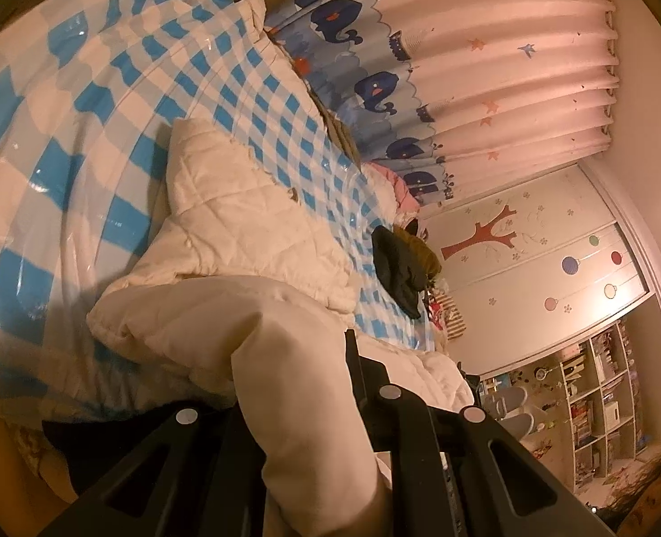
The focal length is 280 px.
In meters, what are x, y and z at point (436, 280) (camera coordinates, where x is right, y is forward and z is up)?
(0.751, 1.869, -0.086)

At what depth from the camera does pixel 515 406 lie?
1065 millimetres

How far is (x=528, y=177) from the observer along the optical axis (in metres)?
1.78

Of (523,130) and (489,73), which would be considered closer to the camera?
(489,73)

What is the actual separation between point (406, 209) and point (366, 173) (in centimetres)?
41.8

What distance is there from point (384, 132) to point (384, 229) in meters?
0.57

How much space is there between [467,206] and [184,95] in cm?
214.1

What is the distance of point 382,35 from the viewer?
86.2 centimetres

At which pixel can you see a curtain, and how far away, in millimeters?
(484, 65), 944 millimeters

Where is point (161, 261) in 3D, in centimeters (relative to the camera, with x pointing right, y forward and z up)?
(-14.5, 20.8, 0.7)

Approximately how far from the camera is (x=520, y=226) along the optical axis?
5.766 ft

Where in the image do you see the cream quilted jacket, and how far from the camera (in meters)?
(246, 227), 0.301 meters

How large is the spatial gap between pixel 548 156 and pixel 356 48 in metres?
1.58

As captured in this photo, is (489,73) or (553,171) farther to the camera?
(553,171)

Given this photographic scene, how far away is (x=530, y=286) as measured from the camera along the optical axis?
1.59m

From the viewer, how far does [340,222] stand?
917 millimetres

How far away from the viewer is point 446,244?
2004mm

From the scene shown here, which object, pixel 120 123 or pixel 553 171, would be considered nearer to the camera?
pixel 120 123

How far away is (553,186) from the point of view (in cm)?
168.4

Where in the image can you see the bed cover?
[103,88]
